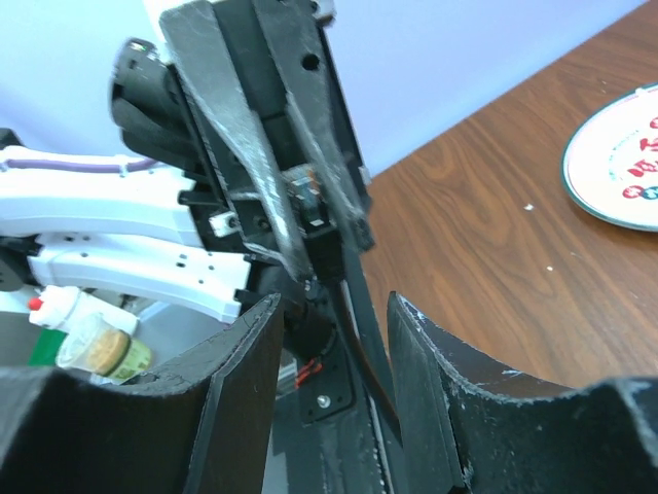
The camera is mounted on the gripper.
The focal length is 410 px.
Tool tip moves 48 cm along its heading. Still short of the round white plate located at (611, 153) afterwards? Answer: No.
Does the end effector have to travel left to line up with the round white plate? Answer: No.
